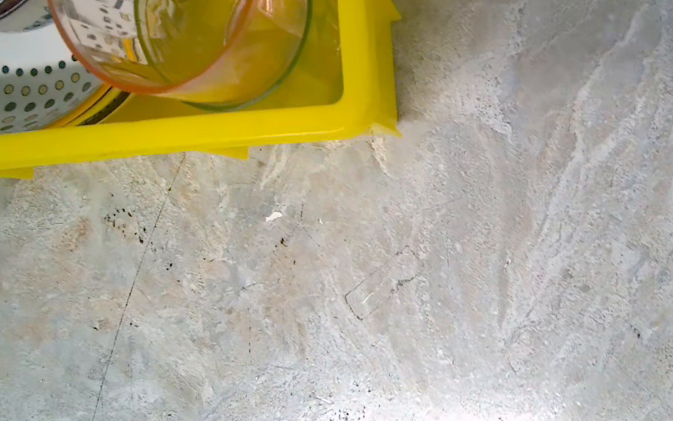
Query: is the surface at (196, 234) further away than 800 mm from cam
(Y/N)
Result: N
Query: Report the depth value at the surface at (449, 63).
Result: 279 mm
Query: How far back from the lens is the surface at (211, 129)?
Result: 224 mm
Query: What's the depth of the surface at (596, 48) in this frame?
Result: 244 mm
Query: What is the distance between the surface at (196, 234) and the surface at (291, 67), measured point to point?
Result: 171 mm
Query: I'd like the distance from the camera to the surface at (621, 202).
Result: 239 mm
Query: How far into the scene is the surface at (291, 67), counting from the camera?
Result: 208 mm
